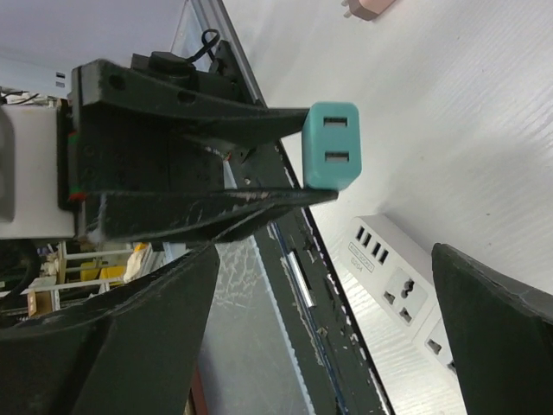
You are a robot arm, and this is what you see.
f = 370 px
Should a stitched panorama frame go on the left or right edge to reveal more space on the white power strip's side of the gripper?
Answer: right
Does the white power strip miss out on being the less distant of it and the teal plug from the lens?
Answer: yes
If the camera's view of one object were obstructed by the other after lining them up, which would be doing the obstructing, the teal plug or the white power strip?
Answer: the teal plug
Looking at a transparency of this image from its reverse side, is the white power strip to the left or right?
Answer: left
